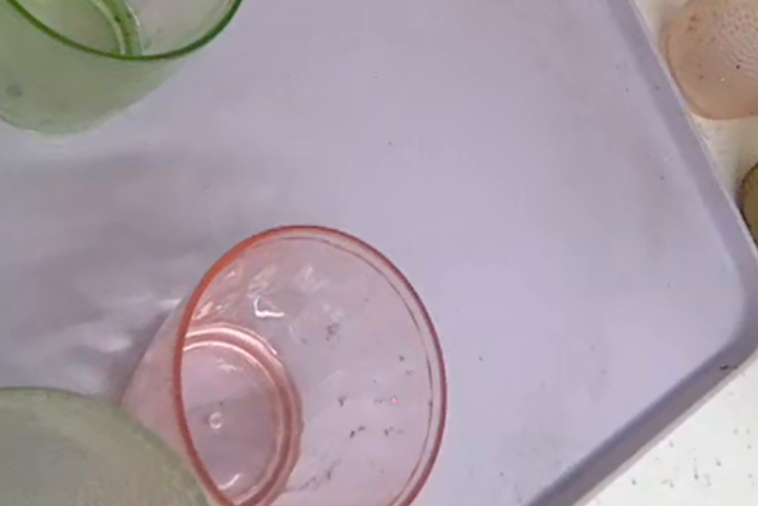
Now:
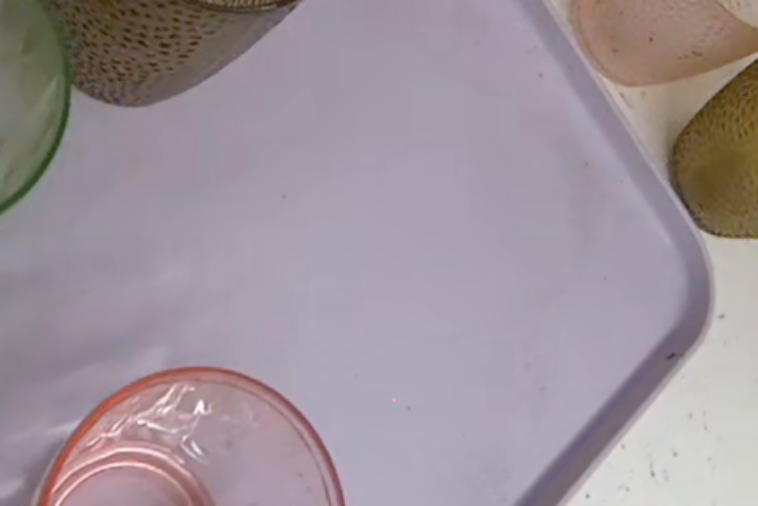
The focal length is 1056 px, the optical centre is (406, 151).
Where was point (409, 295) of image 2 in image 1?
[490, 258]
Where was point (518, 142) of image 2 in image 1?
[602, 144]
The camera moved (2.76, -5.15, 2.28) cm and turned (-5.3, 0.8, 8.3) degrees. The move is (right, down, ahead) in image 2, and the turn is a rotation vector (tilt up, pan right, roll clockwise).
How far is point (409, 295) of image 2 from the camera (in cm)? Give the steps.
In image 1: (490, 258)
Lens distortion: small, but non-square pixels can throw off triangulation
Depth: about 37.3 cm
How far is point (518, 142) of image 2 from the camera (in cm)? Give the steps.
In image 1: (602, 144)
Lens distortion: small
Corrected for the turn = (602, 144) rotated by (5.3, -0.8, -8.3) degrees = (578, 19)
Shift in y = 19 - 142 = -123 px
Pixels from centre = 19 - 151 = -132 px
Depth = (focal length * move down - pixels from centre * move ahead) / shift = (1056 * (-5.15) - (-132) * 2.28) / (-123) = (-5438.4 - (-300.96)) / (-123) = -5137.44 / (-123) = 41.8 cm
